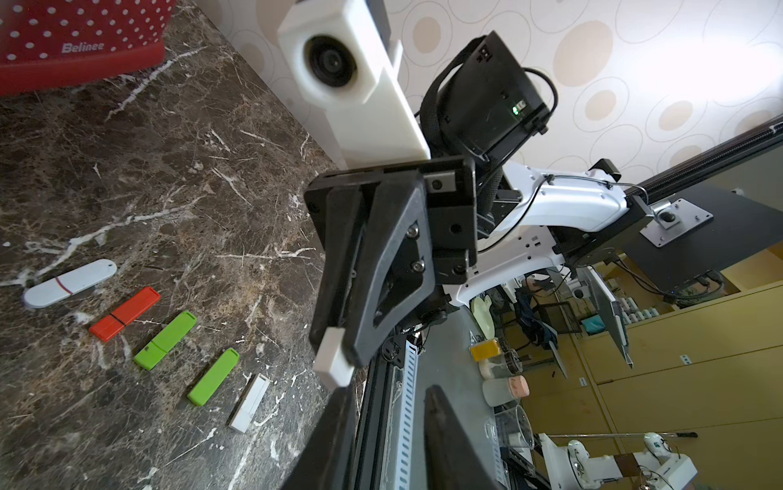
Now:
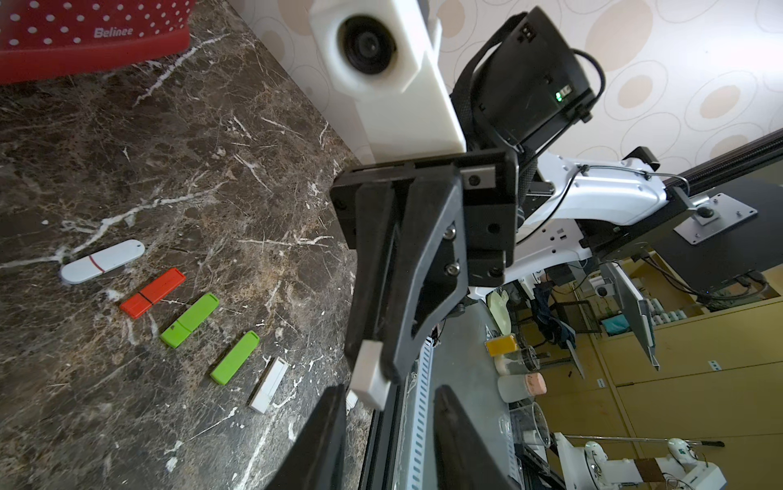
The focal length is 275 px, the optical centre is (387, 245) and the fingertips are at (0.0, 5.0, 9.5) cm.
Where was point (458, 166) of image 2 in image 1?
[422, 172]
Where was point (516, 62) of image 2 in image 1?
[477, 80]
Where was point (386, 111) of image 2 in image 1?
[352, 120]
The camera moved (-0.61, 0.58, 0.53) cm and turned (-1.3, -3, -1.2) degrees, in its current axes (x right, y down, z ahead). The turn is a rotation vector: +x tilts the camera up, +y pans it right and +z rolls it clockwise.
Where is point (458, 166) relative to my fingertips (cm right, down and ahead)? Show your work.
In image 1: (422, 172)
Lens distortion: small, but non-square pixels can throw off triangulation
Depth by eye: about 14.1 cm
Right of the camera: about 3.6 cm
Down from the camera: about -3.8 cm
Offset = (right, down, depth) - fingertips = (3.6, -3.8, 14.1) - (0.0, 5.0, 9.5) = (3.6, -8.8, 4.6) cm
Between the fingers? no
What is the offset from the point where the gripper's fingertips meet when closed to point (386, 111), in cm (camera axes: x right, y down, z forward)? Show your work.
In image 1: (352, 120)
Lens distortion: small, but non-square pixels can throw off triangulation
Depth by eye: about 12.8 cm
Right of the camera: about -0.1 cm
Down from the camera: about -5.8 cm
Offset = (right, down, depth) - fingertips = (-0.1, -5.8, 12.8) - (0.0, 5.0, 9.5) = (-0.1, -10.8, 3.3) cm
Between the fingers? no
